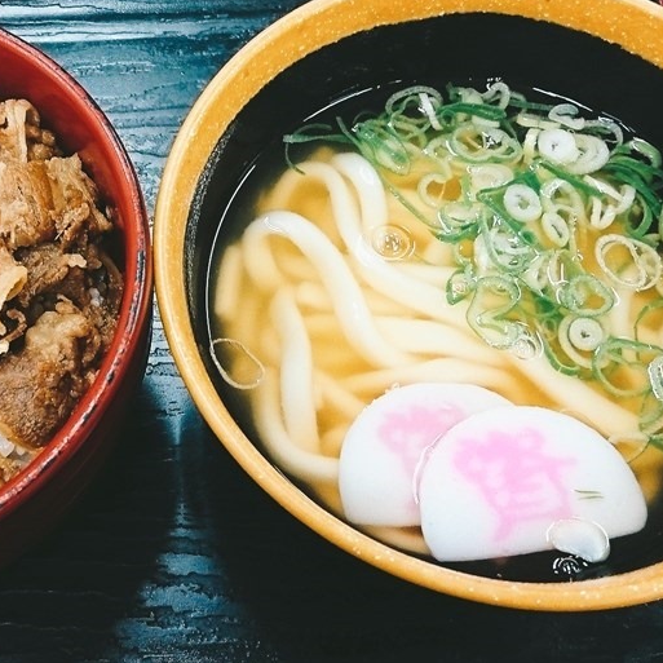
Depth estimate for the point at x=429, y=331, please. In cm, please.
35.2
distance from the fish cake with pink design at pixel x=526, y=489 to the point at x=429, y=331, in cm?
5.0
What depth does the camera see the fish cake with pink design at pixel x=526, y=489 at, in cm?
32.2
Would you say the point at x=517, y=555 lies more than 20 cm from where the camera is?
yes
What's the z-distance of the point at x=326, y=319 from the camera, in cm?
35.8
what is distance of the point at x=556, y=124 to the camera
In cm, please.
36.4
